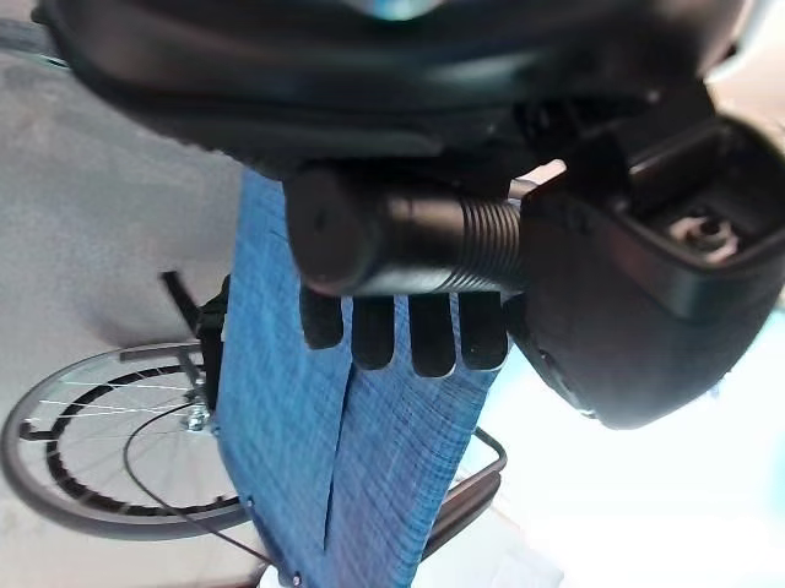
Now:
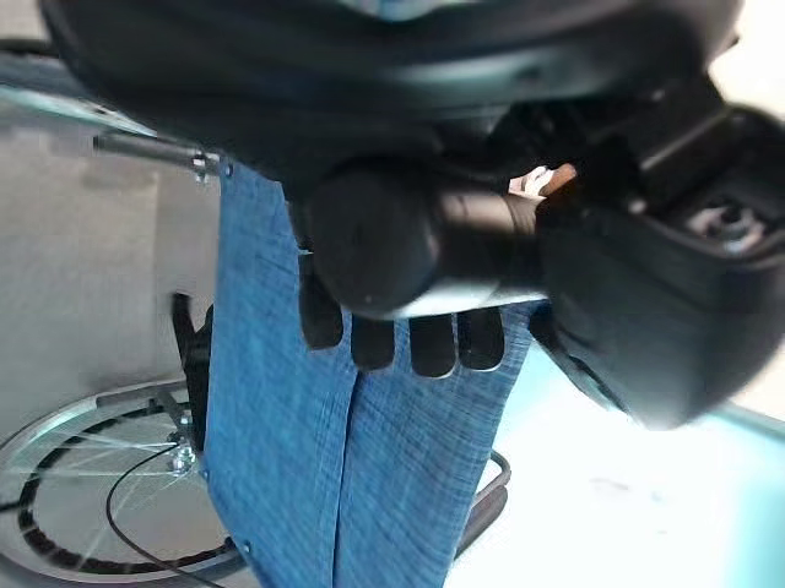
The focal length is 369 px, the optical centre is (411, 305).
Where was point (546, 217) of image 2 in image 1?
on the gripper
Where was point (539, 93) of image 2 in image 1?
on the gripper
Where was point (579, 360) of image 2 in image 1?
on the gripper
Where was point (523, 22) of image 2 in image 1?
on the gripper
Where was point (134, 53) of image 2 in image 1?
on the gripper
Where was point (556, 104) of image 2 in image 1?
on the gripper
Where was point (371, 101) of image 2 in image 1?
on the gripper
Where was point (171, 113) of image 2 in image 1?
on the gripper
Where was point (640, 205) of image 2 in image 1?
on the gripper
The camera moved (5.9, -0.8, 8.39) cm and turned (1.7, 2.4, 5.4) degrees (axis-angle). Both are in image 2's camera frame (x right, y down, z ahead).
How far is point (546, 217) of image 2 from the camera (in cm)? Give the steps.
In image 1: it moves with the camera, so can't triangulate
Depth ≈ 6.3 cm
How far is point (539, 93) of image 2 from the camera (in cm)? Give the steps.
In image 1: it moves with the camera, so can't triangulate
Depth ≈ 4.9 cm
